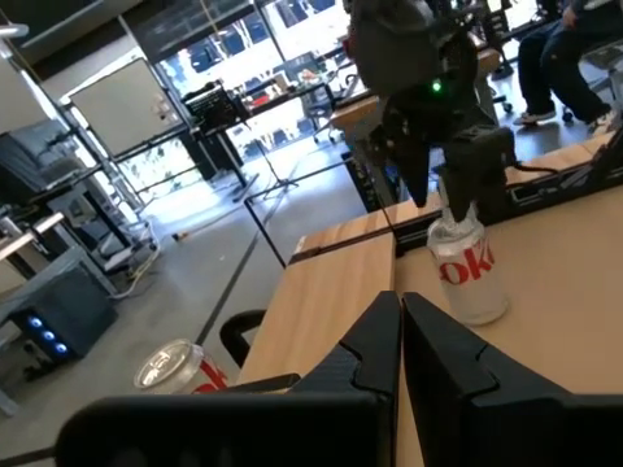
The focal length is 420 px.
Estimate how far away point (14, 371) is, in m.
2.78
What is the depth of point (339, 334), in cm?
51.9
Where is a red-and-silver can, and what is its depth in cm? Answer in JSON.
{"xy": [178, 371], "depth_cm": 35.2}
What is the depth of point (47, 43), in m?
3.66
